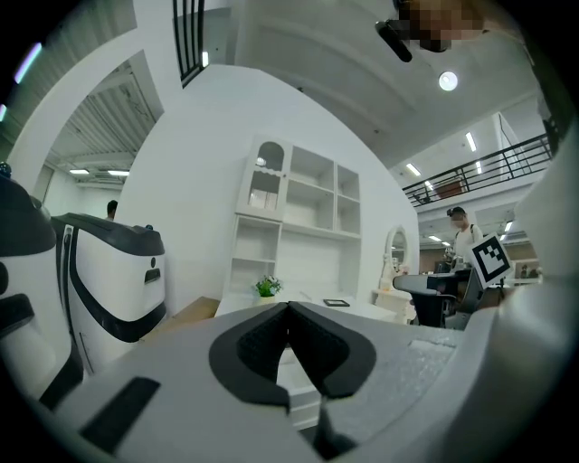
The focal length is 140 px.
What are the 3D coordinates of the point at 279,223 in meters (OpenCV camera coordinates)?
(-0.062, -0.054, 0.866)

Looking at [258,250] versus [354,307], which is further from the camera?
[258,250]

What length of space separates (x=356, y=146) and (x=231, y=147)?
1.67 metres

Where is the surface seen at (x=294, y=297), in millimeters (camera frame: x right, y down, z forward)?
(42, 484, 960)

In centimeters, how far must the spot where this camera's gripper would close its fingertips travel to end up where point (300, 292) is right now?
107.7

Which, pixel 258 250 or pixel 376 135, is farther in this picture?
pixel 376 135

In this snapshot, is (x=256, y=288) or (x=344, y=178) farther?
(x=344, y=178)

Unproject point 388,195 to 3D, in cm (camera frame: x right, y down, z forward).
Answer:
(147.0, -54.0, 171.6)

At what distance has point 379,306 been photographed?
4.121ft

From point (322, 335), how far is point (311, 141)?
170.4 cm

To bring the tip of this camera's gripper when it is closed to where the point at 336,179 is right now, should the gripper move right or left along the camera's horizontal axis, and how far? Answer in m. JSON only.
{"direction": "right", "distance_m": 0.390}

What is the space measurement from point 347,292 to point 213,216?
1.28m

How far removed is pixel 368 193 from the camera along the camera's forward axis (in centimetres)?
154.5

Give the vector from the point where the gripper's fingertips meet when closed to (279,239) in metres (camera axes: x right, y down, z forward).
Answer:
(-0.069, -0.010, 0.740)

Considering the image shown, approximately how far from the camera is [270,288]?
0.62 meters

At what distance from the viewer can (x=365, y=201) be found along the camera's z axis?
1493 millimetres

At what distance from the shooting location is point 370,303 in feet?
4.41

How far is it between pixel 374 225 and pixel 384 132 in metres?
4.67

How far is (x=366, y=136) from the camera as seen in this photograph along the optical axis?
152.51 inches

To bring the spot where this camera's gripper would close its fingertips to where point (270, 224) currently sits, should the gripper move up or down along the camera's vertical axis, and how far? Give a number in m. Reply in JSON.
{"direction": "up", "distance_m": 0.104}

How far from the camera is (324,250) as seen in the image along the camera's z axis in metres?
1.22

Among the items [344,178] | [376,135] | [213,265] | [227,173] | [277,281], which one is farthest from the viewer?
[376,135]

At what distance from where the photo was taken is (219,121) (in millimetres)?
1061

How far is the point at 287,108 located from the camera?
1339mm

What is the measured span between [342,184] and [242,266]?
125.8 cm

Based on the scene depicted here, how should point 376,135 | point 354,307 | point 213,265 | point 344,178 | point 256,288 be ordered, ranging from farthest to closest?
1. point 376,135
2. point 344,178
3. point 213,265
4. point 354,307
5. point 256,288

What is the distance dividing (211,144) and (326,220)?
1.23 meters
